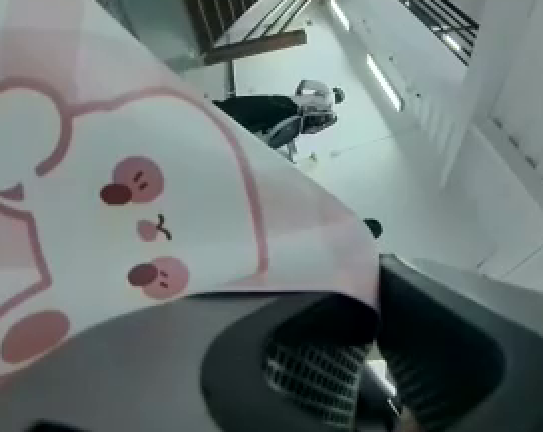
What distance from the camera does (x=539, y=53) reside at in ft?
3.927

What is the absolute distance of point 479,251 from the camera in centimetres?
291.1

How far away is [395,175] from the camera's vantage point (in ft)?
11.291

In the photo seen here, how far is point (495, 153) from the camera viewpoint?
195.6cm

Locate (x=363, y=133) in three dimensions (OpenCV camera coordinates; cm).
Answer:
(118.1, -105.7, 374.4)

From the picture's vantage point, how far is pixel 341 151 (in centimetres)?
371.6

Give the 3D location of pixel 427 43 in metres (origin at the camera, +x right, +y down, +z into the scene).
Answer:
(1.726, -1.920, 2.717)

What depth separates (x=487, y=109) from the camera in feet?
6.463

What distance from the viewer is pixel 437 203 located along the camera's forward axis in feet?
10.511

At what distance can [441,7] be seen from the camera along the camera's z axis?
10.353 ft

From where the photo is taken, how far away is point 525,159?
1.803m
